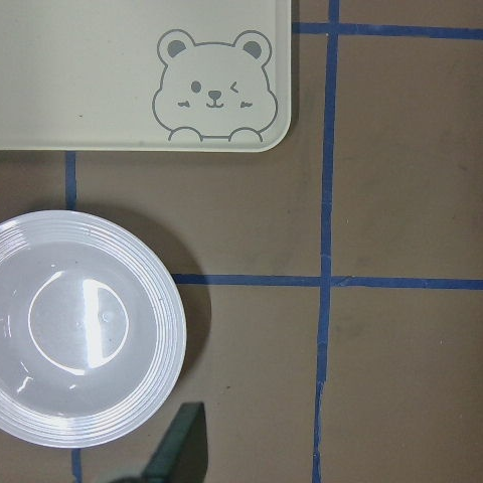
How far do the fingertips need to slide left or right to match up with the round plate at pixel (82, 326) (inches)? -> Left by 9.3 inches
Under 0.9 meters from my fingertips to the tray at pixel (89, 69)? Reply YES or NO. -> YES
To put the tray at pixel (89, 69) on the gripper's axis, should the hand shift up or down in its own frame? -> Up
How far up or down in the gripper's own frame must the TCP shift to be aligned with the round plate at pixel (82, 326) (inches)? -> Down by 2.3 inches
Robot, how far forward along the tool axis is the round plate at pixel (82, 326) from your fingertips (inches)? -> 11.4 inches
